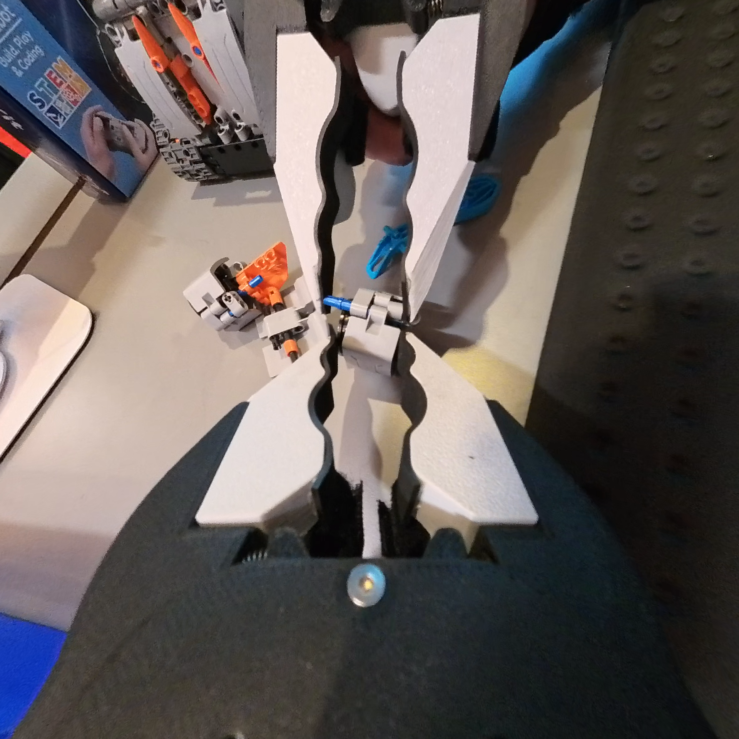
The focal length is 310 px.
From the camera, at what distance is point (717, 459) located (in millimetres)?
111

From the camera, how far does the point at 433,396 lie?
9.5 cm

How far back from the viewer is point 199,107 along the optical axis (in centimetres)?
22.3

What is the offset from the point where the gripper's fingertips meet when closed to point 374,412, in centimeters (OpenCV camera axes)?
(0.3, 3.9, 2.1)

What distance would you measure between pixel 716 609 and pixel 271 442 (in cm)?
14.8

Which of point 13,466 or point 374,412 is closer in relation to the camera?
point 374,412

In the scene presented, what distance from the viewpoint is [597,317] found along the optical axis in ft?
0.455

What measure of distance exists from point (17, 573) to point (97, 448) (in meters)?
0.087

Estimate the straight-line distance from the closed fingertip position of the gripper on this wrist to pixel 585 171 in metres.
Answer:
0.159

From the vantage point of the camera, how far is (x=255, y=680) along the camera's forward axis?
0.040 meters

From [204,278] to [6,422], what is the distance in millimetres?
223

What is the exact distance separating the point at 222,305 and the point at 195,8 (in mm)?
165

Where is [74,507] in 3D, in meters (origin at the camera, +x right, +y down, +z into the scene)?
(-0.196, 0.092, 0.206)

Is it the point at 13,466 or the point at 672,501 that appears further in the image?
the point at 13,466

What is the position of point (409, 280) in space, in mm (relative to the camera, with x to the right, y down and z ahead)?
(17, -37, 129)

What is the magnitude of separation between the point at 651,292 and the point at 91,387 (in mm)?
358

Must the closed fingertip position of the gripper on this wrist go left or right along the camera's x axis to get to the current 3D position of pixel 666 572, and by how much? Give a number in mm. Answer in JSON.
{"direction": "right", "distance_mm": 100}

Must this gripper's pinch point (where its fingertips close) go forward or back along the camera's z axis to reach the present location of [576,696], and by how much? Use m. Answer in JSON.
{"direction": "back", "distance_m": 0.113}

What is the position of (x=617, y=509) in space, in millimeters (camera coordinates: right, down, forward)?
(91, 51, 114)

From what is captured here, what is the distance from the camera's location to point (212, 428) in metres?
0.083

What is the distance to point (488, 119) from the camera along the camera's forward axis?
0.106m

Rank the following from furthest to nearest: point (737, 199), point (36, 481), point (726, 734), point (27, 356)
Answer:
point (27, 356) > point (36, 481) > point (737, 199) > point (726, 734)

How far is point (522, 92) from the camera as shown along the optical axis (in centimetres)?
22.1

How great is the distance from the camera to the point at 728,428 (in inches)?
4.43

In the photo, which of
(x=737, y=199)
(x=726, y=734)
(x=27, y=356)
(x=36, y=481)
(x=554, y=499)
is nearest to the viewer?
(x=554, y=499)

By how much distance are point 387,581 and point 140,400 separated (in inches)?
9.48
